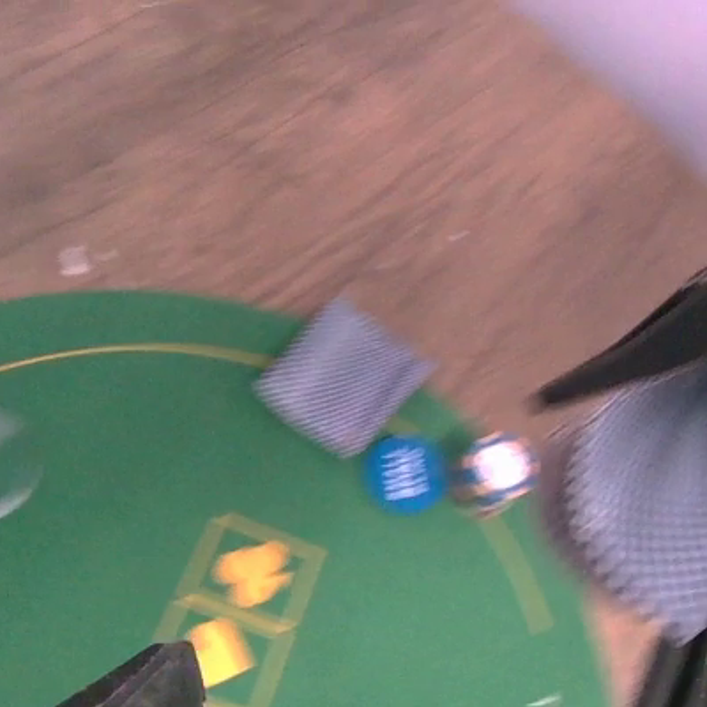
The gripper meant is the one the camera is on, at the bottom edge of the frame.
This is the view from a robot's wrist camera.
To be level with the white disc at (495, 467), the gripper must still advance 0.289 meters.
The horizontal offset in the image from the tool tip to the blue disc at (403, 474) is 0.028 meters to the left.
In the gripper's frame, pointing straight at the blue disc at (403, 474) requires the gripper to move down.
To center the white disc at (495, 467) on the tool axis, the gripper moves 0.027 meters to the right and 0.120 meters down.
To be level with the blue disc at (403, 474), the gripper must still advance 0.291 meters.
